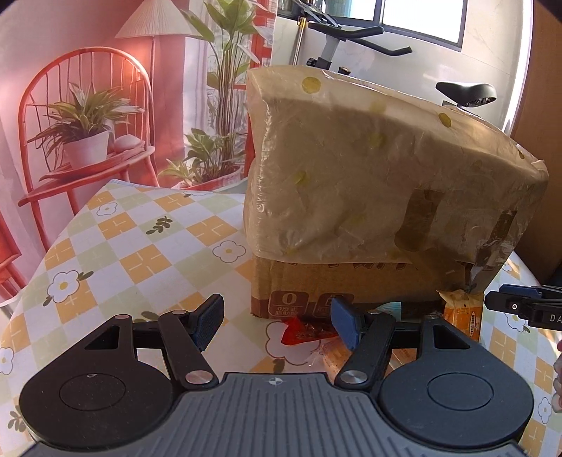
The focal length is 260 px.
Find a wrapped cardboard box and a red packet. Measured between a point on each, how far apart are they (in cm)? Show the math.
Wrapped cardboard box: at (369, 196), depth: about 17.0 cm
Red packet: at (306, 332), depth: about 25.8 cm
Gap across the image: about 12.9 cm
Depth gap = 25.8 - 17.0 = 8.8 cm
Distance = sqrt(gap across the image^2 + depth gap^2) = sqrt(12.9^2 + 8.8^2) = 15.6 cm
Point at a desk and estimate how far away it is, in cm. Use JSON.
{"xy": [133, 252], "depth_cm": 32.1}
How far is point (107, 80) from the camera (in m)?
0.489
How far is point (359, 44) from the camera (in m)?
1.037
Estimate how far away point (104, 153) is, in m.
0.599
